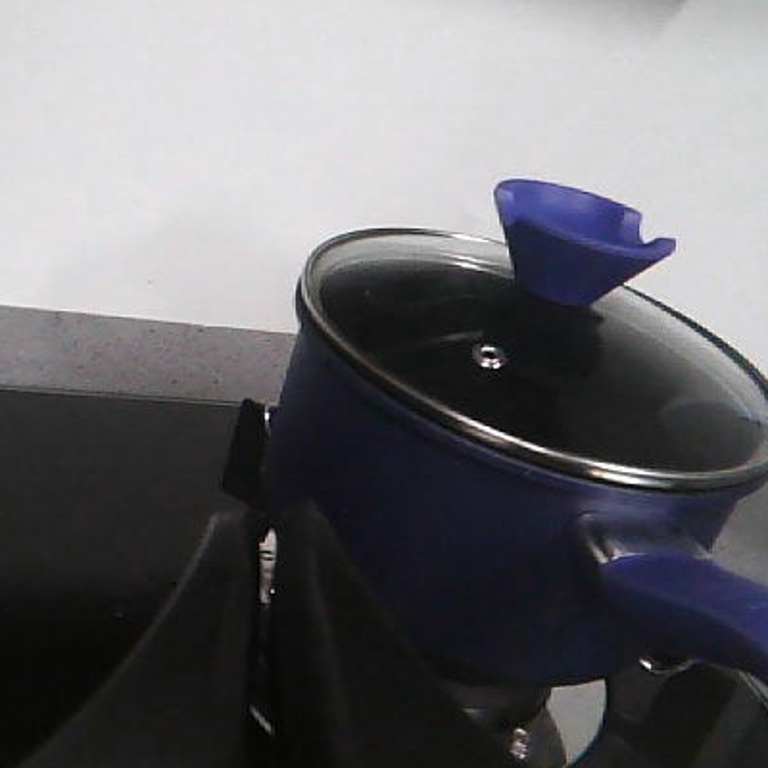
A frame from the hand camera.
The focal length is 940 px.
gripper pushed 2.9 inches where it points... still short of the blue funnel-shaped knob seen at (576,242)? Yes.
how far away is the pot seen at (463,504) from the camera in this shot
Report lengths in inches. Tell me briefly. Its depth is about 10.7 inches.
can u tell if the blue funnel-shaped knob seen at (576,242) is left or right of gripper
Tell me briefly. The answer is right.
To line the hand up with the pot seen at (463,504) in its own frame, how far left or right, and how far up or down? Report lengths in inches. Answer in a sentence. The gripper should go 2.3 inches to the right and 3.0 inches down.
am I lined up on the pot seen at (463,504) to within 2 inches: No.
